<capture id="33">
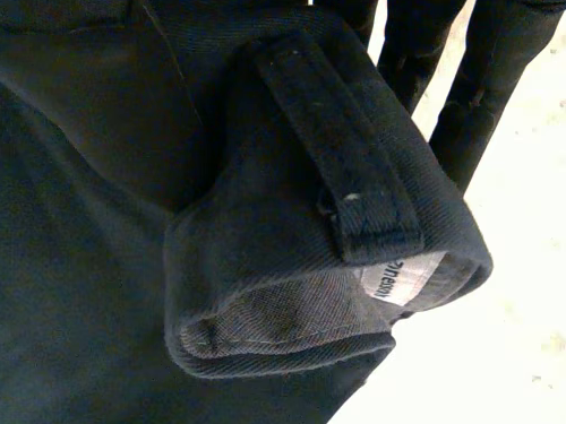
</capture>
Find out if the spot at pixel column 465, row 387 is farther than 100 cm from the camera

no

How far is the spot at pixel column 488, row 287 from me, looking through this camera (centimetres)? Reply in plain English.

I'd estimate 60.6 cm.

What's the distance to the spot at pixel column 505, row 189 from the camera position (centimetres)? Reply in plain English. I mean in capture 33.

Estimated at 59.8 cm.

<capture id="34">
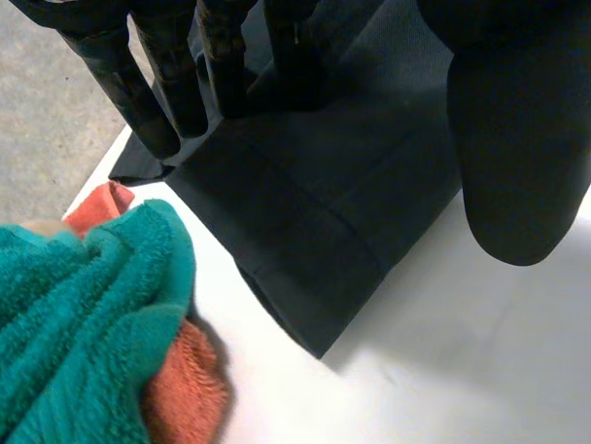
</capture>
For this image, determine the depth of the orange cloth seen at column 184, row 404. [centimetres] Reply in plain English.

The camera is 14.6 cm from the orange cloth seen at column 184, row 404.

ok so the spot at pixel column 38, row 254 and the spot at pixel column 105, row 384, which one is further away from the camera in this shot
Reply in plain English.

The spot at pixel column 38, row 254 is deeper.

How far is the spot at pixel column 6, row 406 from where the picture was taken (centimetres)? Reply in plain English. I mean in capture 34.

Roughly 13.0 cm from the viewpoint.

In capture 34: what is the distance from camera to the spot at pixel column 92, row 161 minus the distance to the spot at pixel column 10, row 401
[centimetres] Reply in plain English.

Estimated 39.6 cm.

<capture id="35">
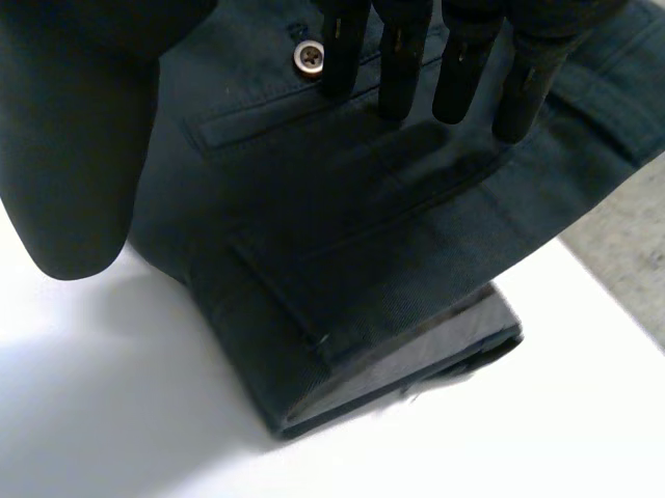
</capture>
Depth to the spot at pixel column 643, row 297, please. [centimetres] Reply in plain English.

Looks like 55.1 cm.

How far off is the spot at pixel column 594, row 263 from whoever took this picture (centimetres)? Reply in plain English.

The camera is 59.0 cm from the spot at pixel column 594, row 263.

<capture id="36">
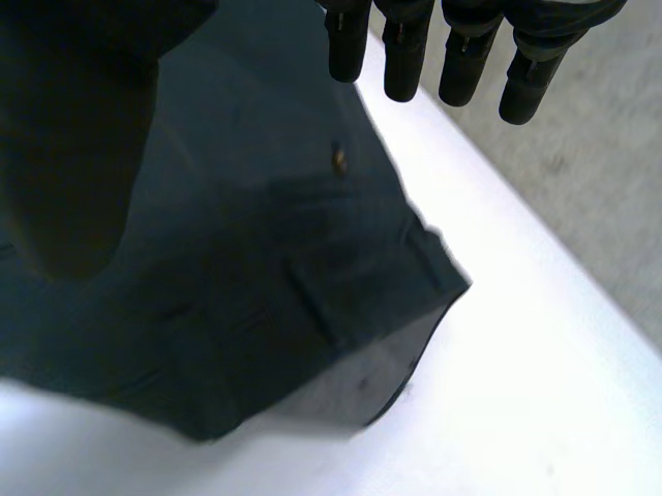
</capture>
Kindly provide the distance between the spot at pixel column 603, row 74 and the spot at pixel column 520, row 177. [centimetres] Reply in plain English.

16.8 cm or so.

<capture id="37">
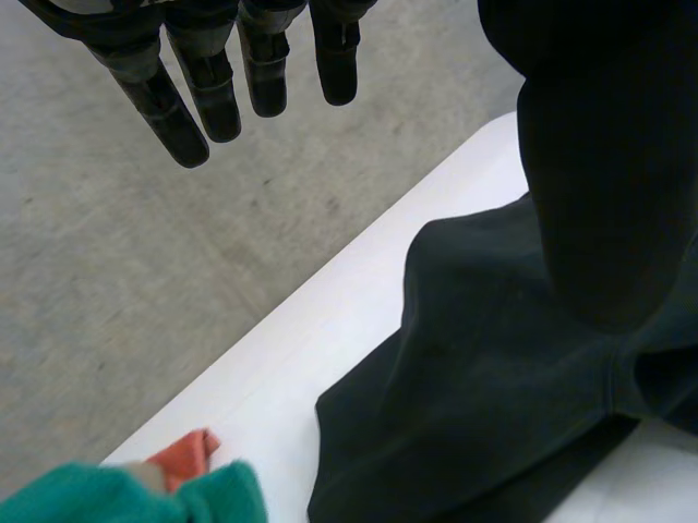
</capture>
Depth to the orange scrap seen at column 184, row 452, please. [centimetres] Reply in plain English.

Maybe 39.5 cm.

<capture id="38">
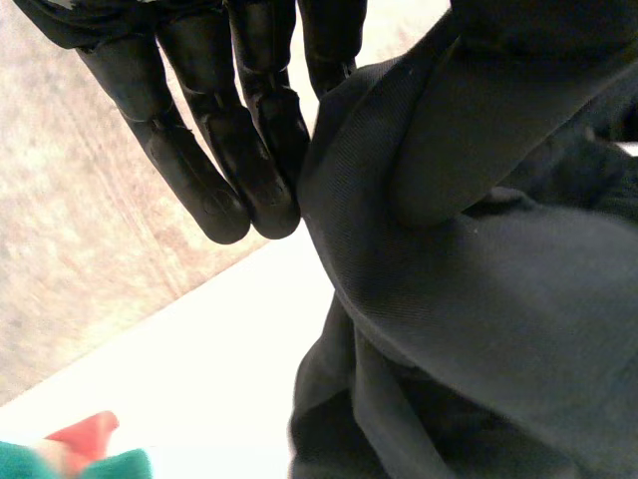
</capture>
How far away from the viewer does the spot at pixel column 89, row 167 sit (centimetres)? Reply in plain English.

56.8 cm from the camera.

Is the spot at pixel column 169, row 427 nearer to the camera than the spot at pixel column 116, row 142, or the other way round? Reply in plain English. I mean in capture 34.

The spot at pixel column 169, row 427, by the look of it.

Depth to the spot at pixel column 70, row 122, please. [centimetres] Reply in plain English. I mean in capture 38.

It's about 54.5 cm away.

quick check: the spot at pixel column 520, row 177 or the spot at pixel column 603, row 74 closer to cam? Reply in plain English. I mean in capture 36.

The spot at pixel column 603, row 74 is closer to the camera.

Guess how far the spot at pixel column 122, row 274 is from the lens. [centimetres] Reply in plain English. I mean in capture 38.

That's 62.1 cm.

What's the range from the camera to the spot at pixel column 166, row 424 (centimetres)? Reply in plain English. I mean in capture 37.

About 55.9 cm from the camera.

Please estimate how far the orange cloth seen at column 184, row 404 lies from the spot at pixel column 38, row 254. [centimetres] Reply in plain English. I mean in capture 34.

Looks like 10.3 cm.

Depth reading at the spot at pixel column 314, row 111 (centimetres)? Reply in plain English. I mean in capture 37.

Depth: 71.0 cm.

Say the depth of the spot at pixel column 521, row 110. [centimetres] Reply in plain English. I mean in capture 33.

It's 59.0 cm away.

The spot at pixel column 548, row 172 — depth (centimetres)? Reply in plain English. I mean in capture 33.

Looks like 57.4 cm.

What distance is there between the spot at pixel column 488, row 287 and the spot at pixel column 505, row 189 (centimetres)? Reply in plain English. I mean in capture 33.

I'd say 13.6 cm.

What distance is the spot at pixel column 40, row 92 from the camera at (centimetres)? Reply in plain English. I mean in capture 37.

52.7 cm.

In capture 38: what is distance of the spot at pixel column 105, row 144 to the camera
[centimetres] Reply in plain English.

Roughly 57.5 cm.

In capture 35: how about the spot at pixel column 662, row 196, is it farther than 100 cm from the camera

no

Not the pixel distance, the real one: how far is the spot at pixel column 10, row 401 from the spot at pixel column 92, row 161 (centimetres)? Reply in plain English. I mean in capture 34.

About 46.0 cm.

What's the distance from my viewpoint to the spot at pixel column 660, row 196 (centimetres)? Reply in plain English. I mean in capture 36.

It's 52.3 cm away.

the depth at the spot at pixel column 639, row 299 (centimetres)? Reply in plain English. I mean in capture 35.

55.4 cm from the camera.

